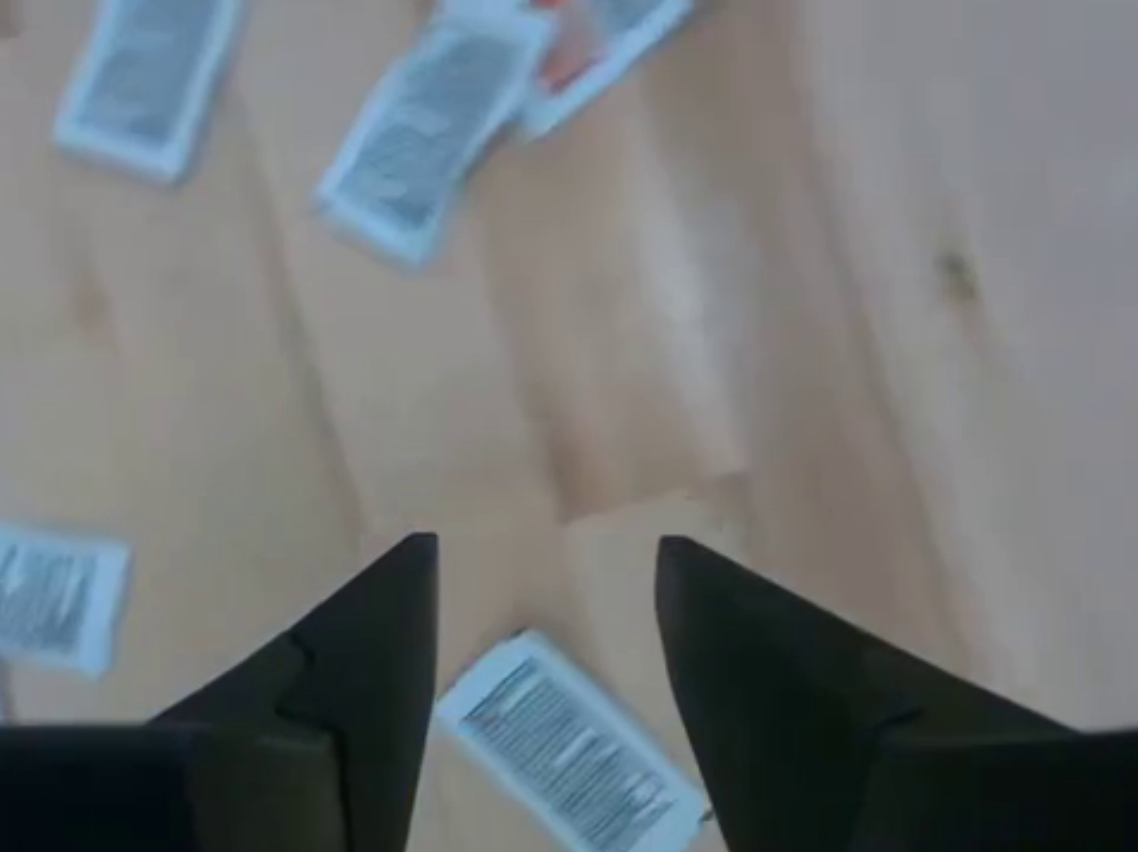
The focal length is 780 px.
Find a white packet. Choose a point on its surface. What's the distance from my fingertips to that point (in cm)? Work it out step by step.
Where the fingertips would meet: at (551, 563), depth ~ 10.9 cm
White packet: at (564, 743), depth ~ 17.6 cm
Forward = object depth - fingertip depth = 17.6 - 10.9 = 6.7 cm
Right of the fingertips ~ 0.9 cm
Down from the fingertips ~ 5.2 cm
Distance = sqrt(forward**2 + right**2 + down**2) = sqrt(6.7**2 + 0.9**2 + 5.2**2) = 8.5 cm
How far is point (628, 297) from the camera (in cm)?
17.6
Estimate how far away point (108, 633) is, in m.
0.18
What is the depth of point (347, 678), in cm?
6.6
